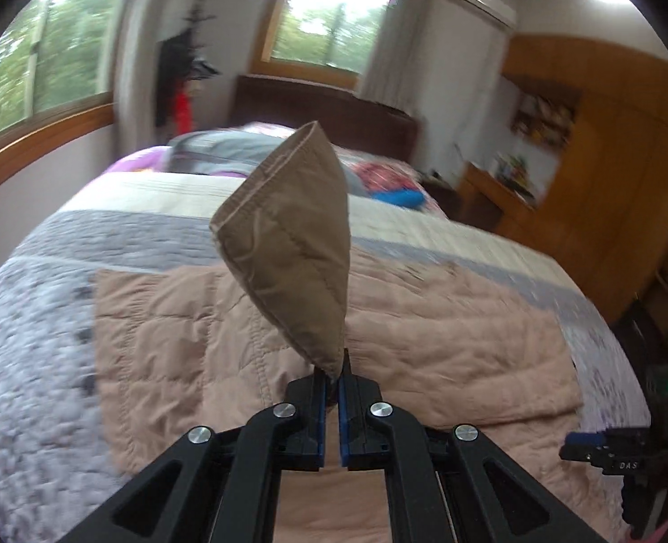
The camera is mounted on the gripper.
### Which is closest to the camera between the spot at 381,450 and the spot at 471,170? Tell me briefly.
The spot at 381,450, I think.

### in the picture how much farther away the spot at 369,53 is than the spot at 174,74
Tell me briefly.
I'd say 0.55 meters.

### Let me check the distance from the spot at 174,74 to the spot at 385,107. Tell me briefly.
roughly 1.82 meters

### Between the spot at 558,317 and the spot at 542,435, which is further from where the shot was taken? Tell me briefly.
The spot at 558,317.

### What's the z-distance of the spot at 385,107 from the camera? Tell me briefly.
That's 2.19 meters.

### Could you tell me how far apart the spot at 381,450 and the spot at 558,317 really are? Tell me briefly.
Estimated: 0.68 meters.

